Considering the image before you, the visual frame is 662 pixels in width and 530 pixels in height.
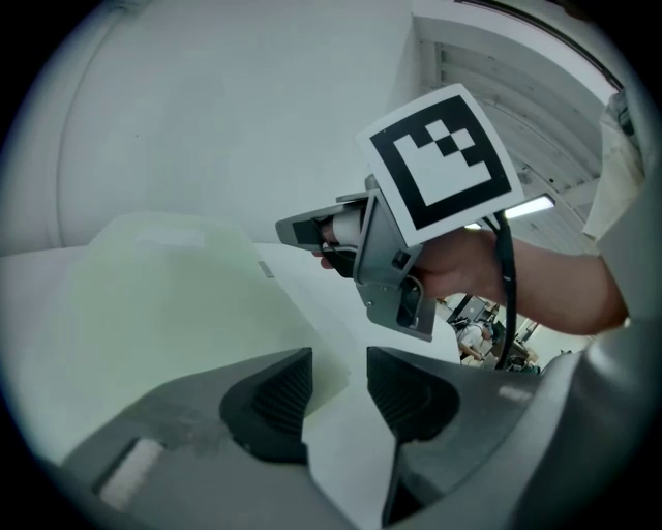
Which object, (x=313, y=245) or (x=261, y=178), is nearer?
(x=313, y=245)

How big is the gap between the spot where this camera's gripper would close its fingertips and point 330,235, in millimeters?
83

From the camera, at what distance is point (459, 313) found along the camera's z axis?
1.34 metres

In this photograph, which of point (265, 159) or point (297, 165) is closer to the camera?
point (265, 159)

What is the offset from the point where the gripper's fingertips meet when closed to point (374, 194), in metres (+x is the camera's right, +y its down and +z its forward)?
(0.015, -0.097, -0.025)

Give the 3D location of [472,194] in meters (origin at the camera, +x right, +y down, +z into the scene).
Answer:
(0.070, -0.038, 0.060)

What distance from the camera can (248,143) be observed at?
0.33 m

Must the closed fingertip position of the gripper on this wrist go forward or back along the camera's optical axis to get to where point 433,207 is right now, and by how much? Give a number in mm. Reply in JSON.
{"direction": "back", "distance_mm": 39}

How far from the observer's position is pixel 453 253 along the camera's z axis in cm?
10.4

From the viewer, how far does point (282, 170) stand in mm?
472

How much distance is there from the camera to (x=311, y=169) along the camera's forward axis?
0.57 meters

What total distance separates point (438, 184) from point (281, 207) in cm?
59.6

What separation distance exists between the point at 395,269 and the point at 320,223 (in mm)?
71

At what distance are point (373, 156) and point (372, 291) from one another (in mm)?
99

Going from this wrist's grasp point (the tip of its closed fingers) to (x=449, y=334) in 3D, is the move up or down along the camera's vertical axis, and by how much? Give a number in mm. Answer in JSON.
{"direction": "down", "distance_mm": 184}

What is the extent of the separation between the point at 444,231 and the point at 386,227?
33 mm

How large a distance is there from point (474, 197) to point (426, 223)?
0.096ft

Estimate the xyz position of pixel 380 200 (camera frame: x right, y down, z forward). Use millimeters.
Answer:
(26, -39, 84)

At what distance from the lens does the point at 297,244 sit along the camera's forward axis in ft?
0.48

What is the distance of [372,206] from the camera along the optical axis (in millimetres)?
90

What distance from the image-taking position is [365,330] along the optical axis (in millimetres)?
326

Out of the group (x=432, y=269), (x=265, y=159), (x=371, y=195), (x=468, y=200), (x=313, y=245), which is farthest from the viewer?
(x=265, y=159)

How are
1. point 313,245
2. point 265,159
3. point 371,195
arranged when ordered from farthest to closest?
1. point 265,159
2. point 313,245
3. point 371,195

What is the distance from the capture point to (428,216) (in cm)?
7.3

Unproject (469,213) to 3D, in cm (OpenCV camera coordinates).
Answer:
(6.9, -2.9, 6.4)

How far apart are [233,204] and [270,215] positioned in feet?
0.51
